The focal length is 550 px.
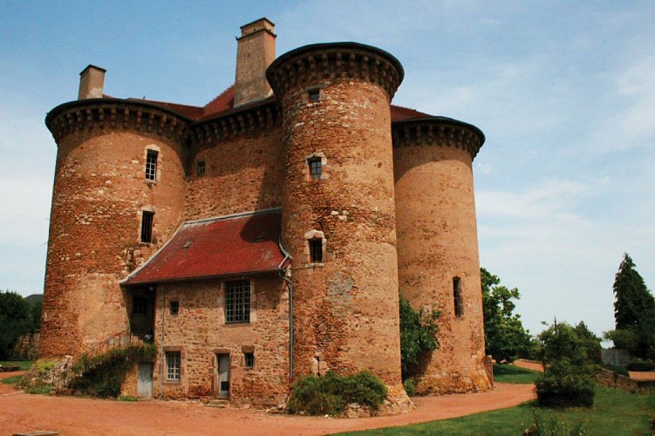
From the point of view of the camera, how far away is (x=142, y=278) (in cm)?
2189

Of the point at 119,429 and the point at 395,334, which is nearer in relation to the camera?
the point at 119,429

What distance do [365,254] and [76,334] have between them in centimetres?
1200

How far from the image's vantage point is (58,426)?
12.5m

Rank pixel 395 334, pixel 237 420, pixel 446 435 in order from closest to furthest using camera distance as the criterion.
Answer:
1. pixel 446 435
2. pixel 237 420
3. pixel 395 334

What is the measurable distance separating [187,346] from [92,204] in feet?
24.5

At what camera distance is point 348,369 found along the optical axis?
1727 cm

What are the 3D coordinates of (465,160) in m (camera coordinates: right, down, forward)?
(6.42, -2.70, 25.66)

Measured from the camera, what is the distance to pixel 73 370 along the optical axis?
20.7 meters

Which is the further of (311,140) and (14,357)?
(14,357)

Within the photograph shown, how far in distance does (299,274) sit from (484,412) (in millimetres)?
7187

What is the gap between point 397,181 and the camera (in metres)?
24.5

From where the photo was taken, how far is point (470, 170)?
2602 centimetres

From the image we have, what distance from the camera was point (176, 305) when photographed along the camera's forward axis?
21.1 m

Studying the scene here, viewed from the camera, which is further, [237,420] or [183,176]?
[183,176]

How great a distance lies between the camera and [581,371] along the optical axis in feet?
55.1

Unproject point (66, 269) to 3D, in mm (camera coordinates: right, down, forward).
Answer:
(-10619, 2113, 22422)

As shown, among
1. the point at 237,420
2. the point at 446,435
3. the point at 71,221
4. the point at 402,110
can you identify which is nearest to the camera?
the point at 446,435

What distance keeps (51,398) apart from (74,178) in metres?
9.21

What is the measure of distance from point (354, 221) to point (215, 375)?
737 centimetres

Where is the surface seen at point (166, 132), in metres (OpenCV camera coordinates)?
(-7.26, -3.86, 24.77)

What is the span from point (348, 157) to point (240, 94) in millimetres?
9001

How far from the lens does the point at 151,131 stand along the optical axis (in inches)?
956
